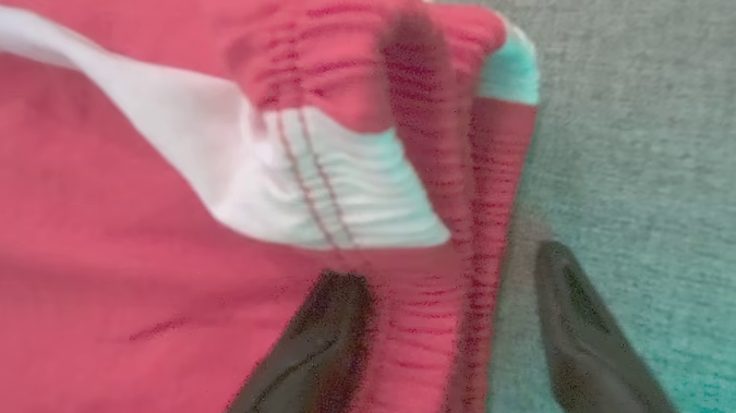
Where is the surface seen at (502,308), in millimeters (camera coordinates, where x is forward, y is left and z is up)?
(97, -25, -19)

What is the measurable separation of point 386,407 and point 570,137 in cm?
5.8

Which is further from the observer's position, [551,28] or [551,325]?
[551,28]

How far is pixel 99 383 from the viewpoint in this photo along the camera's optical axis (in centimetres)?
11.3

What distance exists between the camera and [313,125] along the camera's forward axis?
0.075m

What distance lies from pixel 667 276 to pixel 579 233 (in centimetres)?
1.6

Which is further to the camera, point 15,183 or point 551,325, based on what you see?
point 15,183

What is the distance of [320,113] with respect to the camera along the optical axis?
0.074 metres

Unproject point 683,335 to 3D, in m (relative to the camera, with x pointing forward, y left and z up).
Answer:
(0.083, -0.053, -0.022)

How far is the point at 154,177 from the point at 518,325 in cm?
7.7

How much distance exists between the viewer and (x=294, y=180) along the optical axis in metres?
0.079

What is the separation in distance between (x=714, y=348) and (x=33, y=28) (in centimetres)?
13.7

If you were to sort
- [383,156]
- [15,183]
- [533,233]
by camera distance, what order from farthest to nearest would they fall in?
[15,183]
[533,233]
[383,156]

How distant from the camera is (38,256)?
11.9 cm

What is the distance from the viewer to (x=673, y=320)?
84 mm

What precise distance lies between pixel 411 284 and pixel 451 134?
0.026 metres

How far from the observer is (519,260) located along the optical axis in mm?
97

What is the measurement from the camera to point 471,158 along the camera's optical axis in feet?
0.324

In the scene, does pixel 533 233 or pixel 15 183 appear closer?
pixel 533 233

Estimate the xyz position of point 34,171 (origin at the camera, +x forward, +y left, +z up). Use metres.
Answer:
(0.123, 0.070, 0.007)

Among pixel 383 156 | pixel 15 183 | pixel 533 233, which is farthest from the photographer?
pixel 15 183

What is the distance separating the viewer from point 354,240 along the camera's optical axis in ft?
0.272
